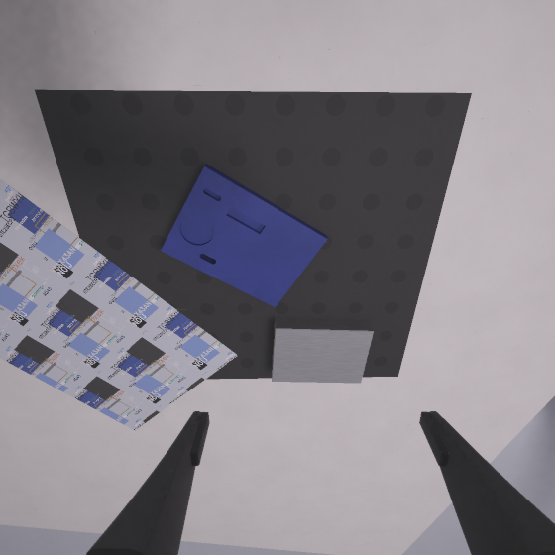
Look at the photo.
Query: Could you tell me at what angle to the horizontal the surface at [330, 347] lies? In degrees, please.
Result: 0
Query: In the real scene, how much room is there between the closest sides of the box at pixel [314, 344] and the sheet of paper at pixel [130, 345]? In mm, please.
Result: 42
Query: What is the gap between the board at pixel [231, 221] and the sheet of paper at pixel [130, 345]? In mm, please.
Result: 52
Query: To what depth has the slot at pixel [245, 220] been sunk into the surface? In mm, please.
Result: 5
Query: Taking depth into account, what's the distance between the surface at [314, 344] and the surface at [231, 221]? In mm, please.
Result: 170
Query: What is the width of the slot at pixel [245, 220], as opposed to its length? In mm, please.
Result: 10
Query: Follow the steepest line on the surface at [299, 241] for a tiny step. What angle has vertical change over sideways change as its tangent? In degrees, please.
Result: 0
